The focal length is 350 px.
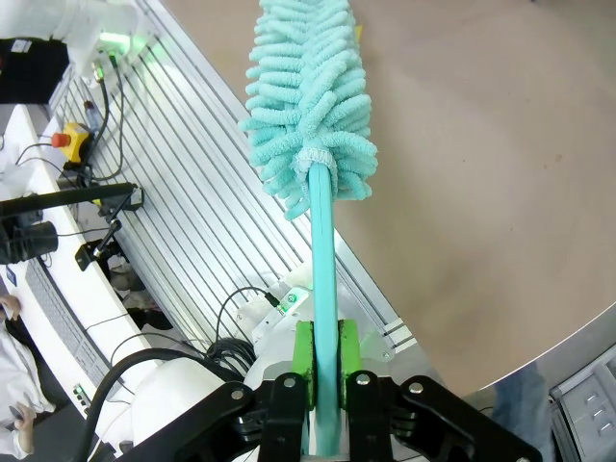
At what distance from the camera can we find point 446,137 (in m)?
0.377

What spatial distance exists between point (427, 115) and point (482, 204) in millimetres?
126

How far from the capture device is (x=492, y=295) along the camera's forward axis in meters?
0.400

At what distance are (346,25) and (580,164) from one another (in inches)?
13.89

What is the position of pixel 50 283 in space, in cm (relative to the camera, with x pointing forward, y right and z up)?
(74.3, -68.2, -11.9)

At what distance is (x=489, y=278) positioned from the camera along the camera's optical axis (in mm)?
396

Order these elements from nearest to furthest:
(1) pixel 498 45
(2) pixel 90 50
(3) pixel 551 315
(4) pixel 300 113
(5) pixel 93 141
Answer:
(4) pixel 300 113
(1) pixel 498 45
(3) pixel 551 315
(2) pixel 90 50
(5) pixel 93 141

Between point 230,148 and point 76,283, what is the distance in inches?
19.80

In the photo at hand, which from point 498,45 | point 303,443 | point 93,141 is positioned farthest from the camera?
point 93,141

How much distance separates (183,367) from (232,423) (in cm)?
25.9

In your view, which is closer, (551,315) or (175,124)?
(551,315)

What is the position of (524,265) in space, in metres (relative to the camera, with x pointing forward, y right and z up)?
(0.378, 0.273, -0.033)

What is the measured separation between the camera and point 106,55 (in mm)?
597

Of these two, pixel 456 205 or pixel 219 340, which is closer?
pixel 456 205

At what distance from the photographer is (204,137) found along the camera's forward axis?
2.067 ft

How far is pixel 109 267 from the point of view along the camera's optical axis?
0.740m

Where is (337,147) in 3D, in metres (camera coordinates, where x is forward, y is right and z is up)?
(0.154, 0.014, 0.041)

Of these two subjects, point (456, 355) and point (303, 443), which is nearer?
point (303, 443)

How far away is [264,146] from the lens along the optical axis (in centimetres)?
15.9

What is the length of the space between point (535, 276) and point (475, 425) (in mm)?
383

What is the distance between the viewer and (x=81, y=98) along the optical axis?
713mm

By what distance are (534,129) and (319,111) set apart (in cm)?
33.6

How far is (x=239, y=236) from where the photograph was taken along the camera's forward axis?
25.72 inches
